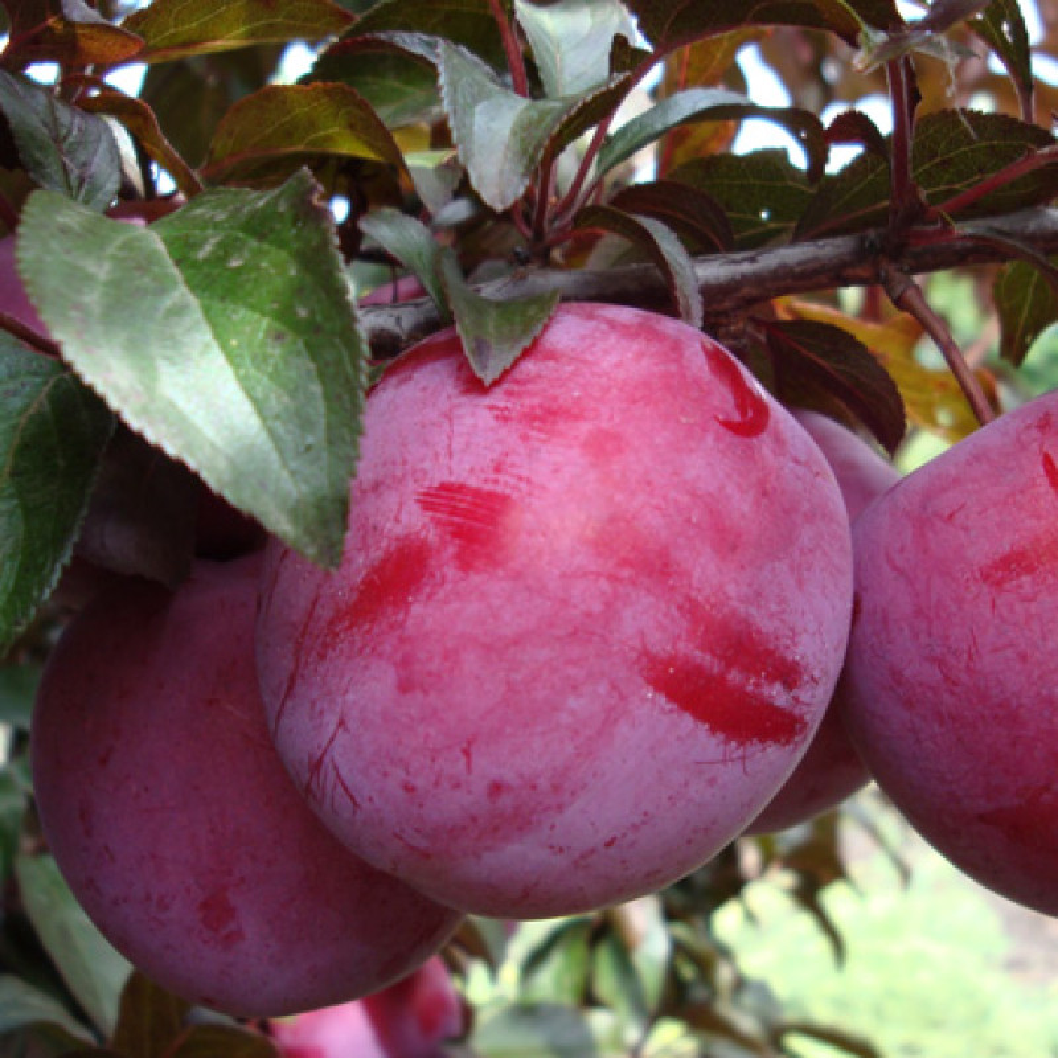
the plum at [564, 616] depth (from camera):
0.151 m
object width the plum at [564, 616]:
0.051 m
